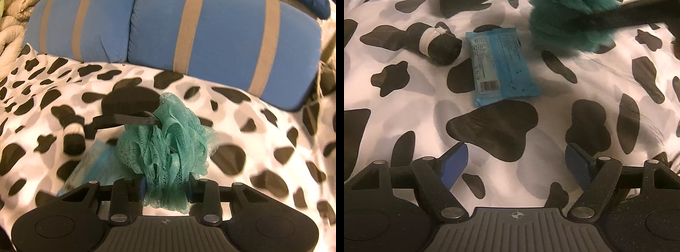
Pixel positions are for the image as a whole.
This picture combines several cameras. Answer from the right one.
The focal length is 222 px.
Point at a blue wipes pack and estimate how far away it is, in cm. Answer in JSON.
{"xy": [501, 65], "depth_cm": 28.9}
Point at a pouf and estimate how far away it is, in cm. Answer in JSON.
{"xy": [571, 8], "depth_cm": 23.3}
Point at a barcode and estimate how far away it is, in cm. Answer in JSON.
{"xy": [490, 86], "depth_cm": 27.2}
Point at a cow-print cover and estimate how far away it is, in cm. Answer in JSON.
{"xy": [579, 83], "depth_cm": 30.3}
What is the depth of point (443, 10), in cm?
34.8
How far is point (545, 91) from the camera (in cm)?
28.9
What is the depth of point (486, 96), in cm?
26.6
